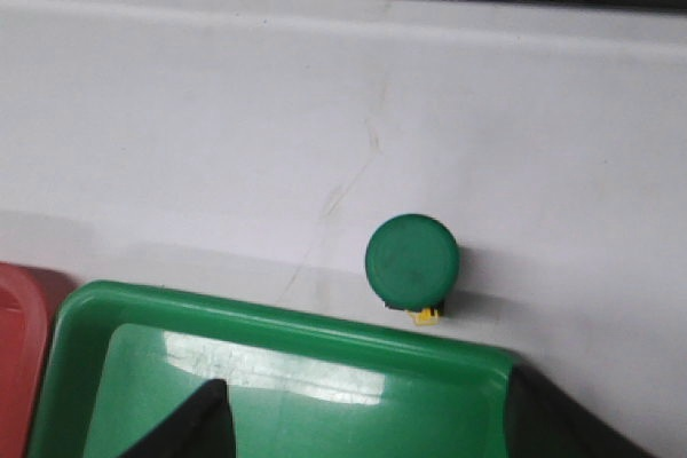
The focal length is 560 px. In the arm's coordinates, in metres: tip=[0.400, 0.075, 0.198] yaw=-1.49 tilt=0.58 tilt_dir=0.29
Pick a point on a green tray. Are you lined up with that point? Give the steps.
Green tray: at (370, 428)
Spot straight below the gripper: (421, 392)
Offset right in the picture ≈ -0.027 m
Offset up in the picture ≈ -0.018 m
Picture right, in the arm's axes = (cos(yaw), sin(yaw)) = (cos(-1.49), sin(-1.49)) = (0.081, -0.997)
Picture up, in the arm's axes = (-sin(yaw), cos(yaw)) = (0.997, 0.081)
Move = offset right × picture right + offset up × picture up = -0.027 × (0.081, -0.997) + (-0.018) × (0.997, 0.081) = (-0.020, 0.025) m
Goal = tip + move = (0.400, 0.075) + (-0.020, 0.025) = (0.380, 0.100) m
Distance to move = √((-0.020)² + 0.025²) = 0.032 m
Lined up (within 0.02 m)? 0.032 ≥ 0.02, so no
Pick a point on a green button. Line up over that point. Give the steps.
Green button: at (413, 257)
Spot straight below the gripper: (421, 392)
Offset right in the picture ≈ 0.003 m
Offset up in the picture ≈ 0.055 m
Picture right, in the arm's axes = (cos(yaw), sin(yaw)) = (cos(-1.49), sin(-1.49)) = (0.081, -0.997)
Picture up, in the arm's axes = (-sin(yaw), cos(yaw)) = (0.997, 0.081)
Move = offset right × picture right + offset up × picture up = 0.003 × (0.081, -0.997) + 0.055 × (0.997, 0.081) = (0.055, 0.001) m
Goal = tip + move = (0.400, 0.075) + (0.055, 0.001) = (0.455, 0.076) m
Distance to move = √(0.055² + 0.001²) = 0.055 m
Lined up to begin with (within 0.02 m)? 0.055 ≥ 0.02, so no
